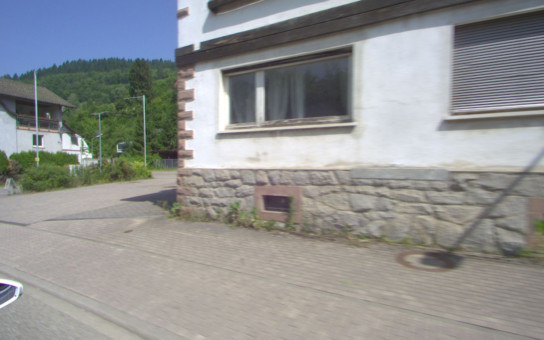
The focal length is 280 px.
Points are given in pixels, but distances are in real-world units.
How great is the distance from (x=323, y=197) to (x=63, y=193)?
15107 millimetres

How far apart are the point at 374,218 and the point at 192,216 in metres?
4.12

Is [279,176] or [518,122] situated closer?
[518,122]

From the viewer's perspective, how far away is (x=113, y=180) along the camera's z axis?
69.2 feet

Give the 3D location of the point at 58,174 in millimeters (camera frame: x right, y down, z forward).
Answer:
(-13016, 280, 17320)

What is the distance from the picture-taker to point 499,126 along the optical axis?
410cm

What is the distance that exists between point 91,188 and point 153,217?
455 inches

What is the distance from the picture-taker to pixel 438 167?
4.46 metres

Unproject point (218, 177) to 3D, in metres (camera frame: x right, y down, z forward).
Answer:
(-1.21, 0.16, 6.42)

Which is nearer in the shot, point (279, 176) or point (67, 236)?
point (279, 176)

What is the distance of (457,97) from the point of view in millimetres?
4384

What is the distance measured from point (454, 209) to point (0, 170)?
3378 centimetres

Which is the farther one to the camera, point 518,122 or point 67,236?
point 67,236

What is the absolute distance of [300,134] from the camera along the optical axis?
555 centimetres

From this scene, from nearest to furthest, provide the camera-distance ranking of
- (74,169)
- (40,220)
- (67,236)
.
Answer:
(67,236)
(40,220)
(74,169)

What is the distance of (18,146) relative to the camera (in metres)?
29.9

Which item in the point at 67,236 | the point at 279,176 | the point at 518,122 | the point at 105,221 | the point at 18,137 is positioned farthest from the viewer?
the point at 18,137

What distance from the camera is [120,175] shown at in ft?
69.7

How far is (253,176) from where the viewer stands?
600 centimetres

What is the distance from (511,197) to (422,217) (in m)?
1.18

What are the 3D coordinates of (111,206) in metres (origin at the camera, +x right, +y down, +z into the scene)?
(-5.48, 1.21, 9.69)

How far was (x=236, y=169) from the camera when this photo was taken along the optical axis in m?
6.23

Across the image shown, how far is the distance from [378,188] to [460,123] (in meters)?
1.53
